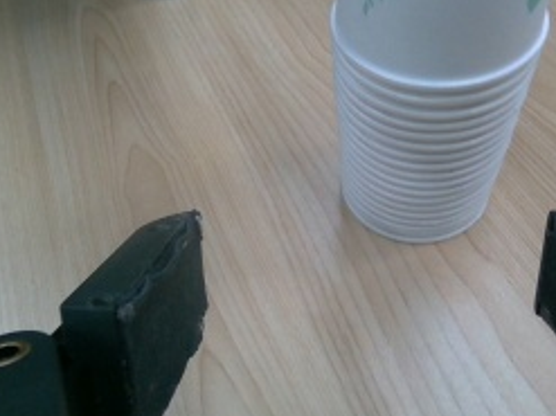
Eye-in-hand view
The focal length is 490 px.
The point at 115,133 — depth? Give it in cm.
28.7
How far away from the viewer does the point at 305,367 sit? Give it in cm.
19.6
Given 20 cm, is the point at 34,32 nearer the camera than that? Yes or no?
No
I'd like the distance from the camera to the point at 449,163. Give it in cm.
17.2
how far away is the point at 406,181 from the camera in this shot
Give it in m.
0.183
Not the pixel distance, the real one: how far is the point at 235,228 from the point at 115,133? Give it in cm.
9.9
